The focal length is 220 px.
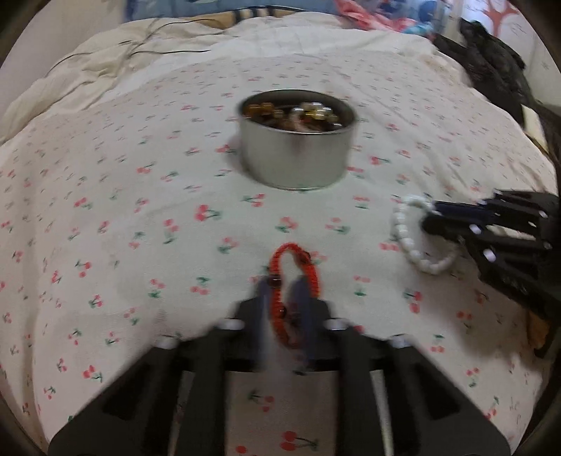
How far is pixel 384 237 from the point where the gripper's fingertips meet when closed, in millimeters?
75

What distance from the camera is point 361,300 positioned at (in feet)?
0.36

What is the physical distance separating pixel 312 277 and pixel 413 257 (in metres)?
0.07

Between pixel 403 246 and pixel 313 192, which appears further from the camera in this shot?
pixel 313 192

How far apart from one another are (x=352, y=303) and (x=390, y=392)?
6.2cm

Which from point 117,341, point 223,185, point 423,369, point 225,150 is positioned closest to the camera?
point 423,369

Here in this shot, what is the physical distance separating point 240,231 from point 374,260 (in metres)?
0.09

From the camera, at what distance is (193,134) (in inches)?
7.11

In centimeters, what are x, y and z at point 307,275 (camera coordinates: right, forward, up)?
(1.6, 11.7, -2.6)

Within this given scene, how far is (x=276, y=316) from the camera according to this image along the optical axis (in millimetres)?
108

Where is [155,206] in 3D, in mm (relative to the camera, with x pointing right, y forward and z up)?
(-92, 142, 16)

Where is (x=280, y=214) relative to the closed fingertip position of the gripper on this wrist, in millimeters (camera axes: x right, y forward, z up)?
(1, 10, 44)

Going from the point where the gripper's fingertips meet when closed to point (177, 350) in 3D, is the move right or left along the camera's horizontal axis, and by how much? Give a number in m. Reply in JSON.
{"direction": "left", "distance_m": 0.036}

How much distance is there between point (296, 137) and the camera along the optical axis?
0.12m

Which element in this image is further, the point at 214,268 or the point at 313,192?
the point at 313,192

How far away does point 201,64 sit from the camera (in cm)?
32.3

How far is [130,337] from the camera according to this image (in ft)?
0.32

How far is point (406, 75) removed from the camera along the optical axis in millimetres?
313

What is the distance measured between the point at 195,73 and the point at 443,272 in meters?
0.44

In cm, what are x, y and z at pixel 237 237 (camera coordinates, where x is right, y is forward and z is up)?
(-2.6, 13.1, -0.6)

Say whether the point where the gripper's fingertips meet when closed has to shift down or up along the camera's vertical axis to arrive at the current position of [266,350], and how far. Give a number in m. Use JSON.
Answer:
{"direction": "down", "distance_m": 0.028}

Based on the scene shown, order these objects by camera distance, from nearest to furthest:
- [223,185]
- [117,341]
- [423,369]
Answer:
1. [423,369]
2. [117,341]
3. [223,185]

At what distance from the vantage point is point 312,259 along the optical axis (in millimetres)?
124

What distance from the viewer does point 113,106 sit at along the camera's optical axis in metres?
0.27

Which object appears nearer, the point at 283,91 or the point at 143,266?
the point at 143,266

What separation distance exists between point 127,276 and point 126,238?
0.097ft
